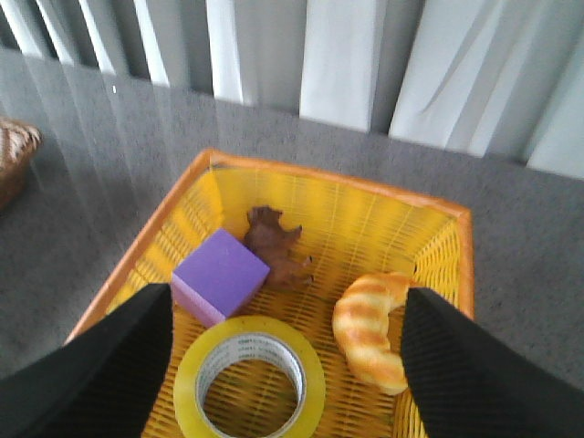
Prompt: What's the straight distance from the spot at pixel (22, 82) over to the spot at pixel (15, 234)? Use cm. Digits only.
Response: 28.7

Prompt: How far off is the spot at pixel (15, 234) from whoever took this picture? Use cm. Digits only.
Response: 47.4

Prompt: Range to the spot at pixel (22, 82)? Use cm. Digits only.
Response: 64.8

